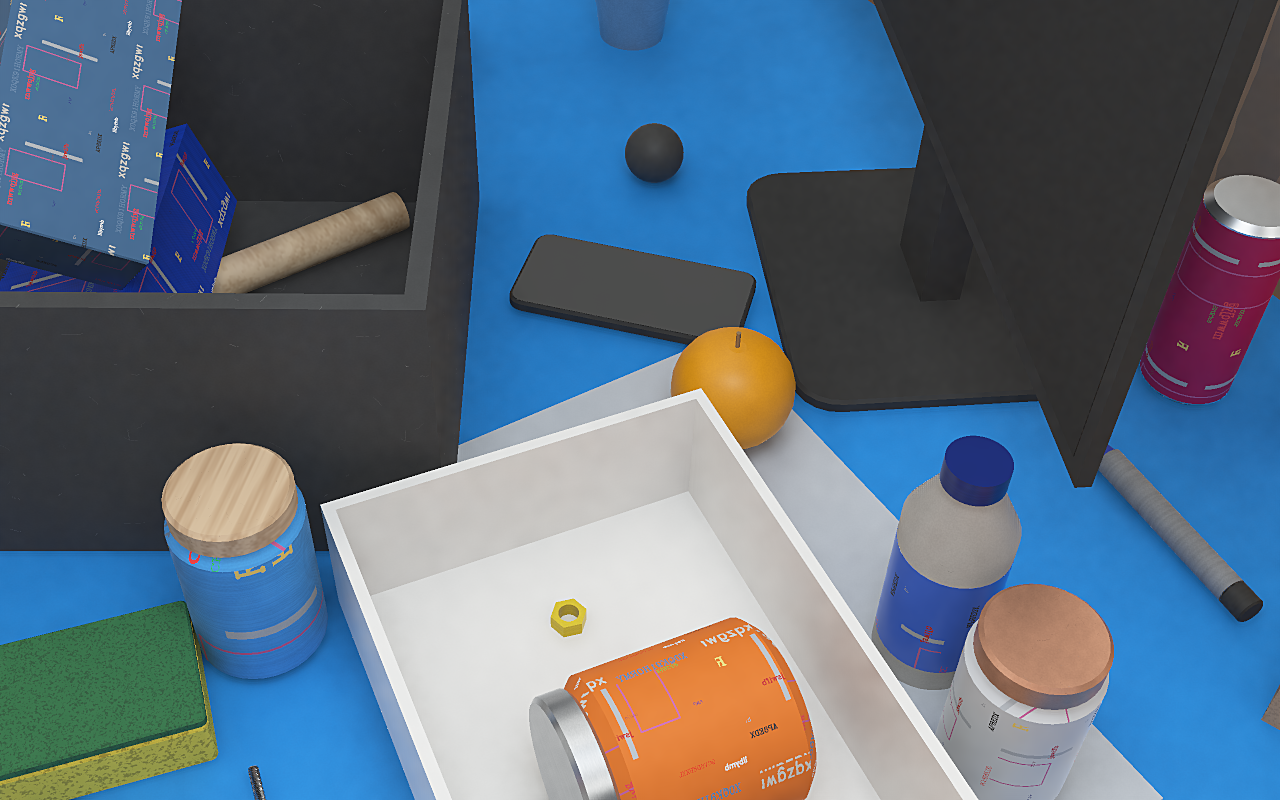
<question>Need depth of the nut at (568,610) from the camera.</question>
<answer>0.734 meters</answer>
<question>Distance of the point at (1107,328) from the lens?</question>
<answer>0.607 meters</answer>
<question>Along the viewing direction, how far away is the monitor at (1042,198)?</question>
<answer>0.670 meters</answer>
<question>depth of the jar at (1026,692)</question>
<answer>0.600 meters</answer>
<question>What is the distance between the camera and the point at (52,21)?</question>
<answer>0.747 meters</answer>
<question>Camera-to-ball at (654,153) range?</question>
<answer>0.967 meters</answer>
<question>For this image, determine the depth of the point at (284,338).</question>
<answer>0.655 meters</answer>
